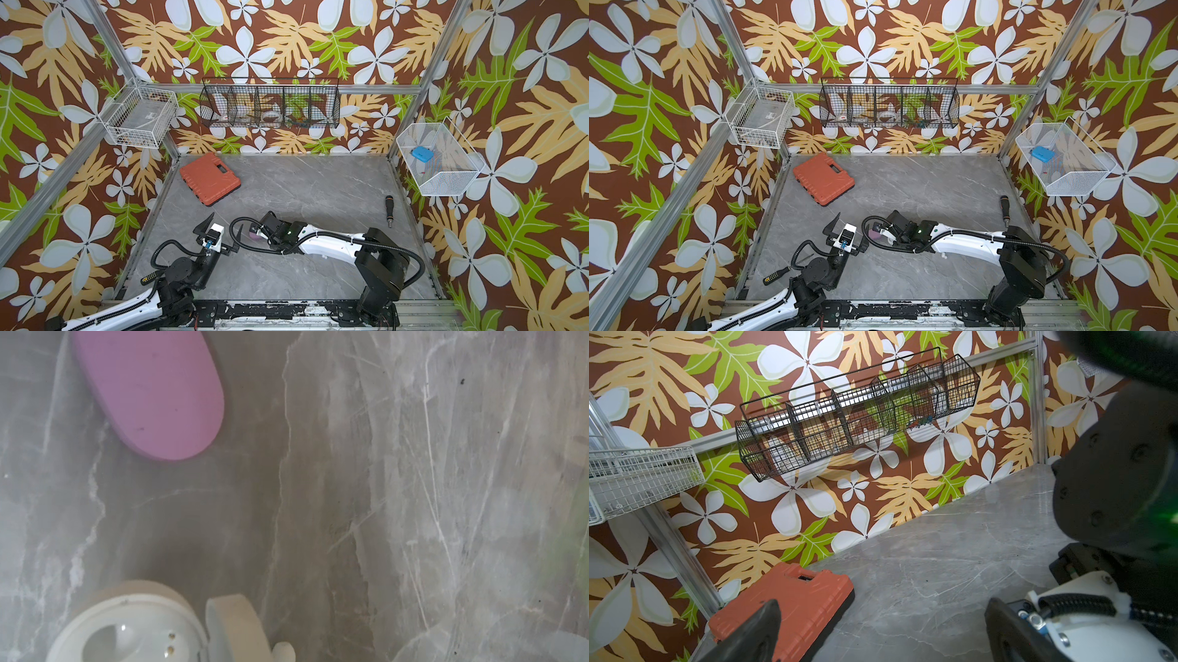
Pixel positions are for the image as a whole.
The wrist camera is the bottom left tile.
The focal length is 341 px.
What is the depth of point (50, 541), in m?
0.125
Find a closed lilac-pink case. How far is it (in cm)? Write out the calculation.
Pixel: (147, 361)
Endpoints: (93, 391), (201, 334)
Span in the image = √((201 − 93)² + (391 − 334)²) = 122 px
Physical span ≈ 4.1 cm
Distance = focal length × physical span / span in the image = 341 × 4.1 / 122 = 11.5 cm
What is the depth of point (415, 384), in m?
0.211
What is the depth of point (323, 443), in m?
0.181
